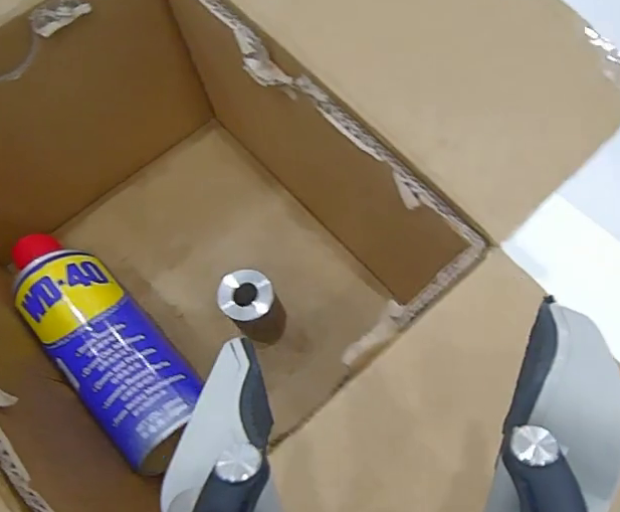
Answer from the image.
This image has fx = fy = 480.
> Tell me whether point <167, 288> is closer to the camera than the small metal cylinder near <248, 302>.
No
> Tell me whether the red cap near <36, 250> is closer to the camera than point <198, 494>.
No
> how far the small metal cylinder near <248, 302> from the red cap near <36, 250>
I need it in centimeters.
15.5 cm
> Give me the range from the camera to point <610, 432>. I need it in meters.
0.079 m
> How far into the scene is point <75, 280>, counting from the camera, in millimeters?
355 mm
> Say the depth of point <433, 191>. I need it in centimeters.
24.7 cm
